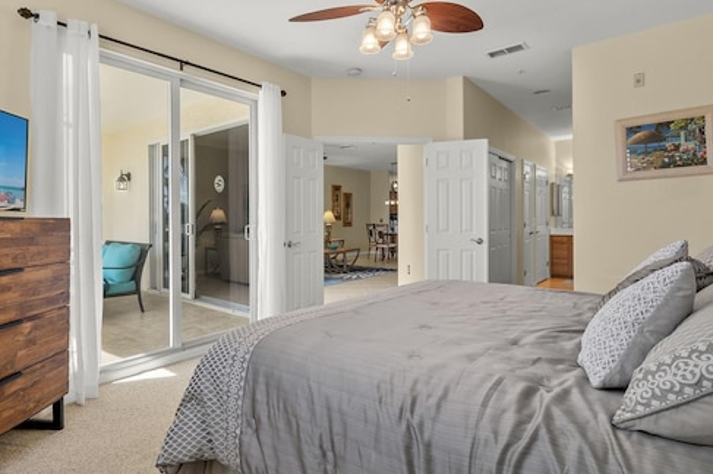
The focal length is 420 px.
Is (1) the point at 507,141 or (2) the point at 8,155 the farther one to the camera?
(1) the point at 507,141

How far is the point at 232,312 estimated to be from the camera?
4.33m

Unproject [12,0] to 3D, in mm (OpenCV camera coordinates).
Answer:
(-2141, -1470, 2392)

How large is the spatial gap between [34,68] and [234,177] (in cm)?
200

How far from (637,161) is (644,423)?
376 cm

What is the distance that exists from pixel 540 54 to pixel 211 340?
4243mm

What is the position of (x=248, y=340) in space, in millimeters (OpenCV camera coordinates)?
(-397, 372, 1513)

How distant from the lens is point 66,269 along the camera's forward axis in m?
2.21

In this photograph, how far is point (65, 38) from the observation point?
2.59 meters

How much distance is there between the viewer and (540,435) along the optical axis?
98 cm

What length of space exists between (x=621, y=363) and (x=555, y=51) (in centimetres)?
403

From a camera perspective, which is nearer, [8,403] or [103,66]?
[8,403]

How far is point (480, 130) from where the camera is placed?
5.40m

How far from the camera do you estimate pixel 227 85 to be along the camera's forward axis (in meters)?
3.84

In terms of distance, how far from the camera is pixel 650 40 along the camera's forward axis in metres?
3.90

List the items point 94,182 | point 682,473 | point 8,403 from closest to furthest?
point 682,473 < point 8,403 < point 94,182

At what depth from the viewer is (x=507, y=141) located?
20.9ft

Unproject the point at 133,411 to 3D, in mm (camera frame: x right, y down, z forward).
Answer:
(-1359, 1062, 2489)

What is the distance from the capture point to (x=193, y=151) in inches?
154

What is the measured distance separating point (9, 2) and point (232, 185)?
2234mm

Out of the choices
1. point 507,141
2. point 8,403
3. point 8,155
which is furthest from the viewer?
point 507,141

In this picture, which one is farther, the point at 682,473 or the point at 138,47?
the point at 138,47

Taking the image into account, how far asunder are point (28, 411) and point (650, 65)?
203 inches
